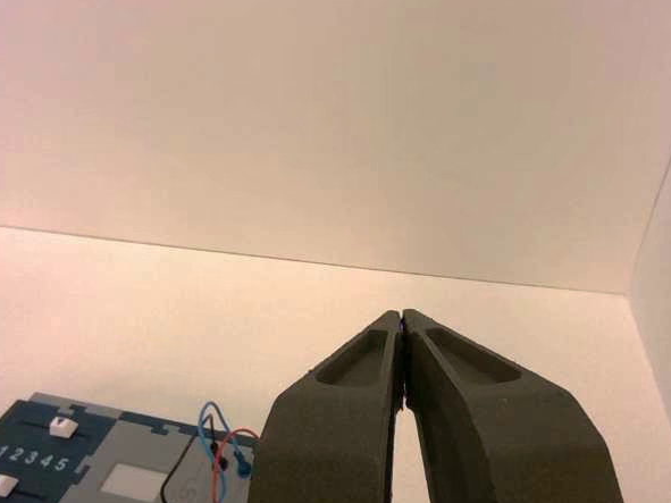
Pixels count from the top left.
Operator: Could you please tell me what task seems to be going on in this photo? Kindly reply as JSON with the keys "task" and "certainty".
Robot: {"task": "possibly moving the gripper to work with a board that has sliders and wires", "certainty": "low"}
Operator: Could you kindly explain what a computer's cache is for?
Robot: A cache keeps frequently used data close at hand so that the computer can get to it more quickly.
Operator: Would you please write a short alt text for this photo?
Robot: A dark two-fingered gripper above a pale surface, with part of a grey and blue board with coloured wires at the lower left.
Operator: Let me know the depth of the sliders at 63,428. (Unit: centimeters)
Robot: 45.2
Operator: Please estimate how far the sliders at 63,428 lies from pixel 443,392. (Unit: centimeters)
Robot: 46.3
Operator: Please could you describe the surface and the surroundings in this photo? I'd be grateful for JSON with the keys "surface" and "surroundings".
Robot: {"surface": "plain, pale and flat", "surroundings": "plain, pale walls"}
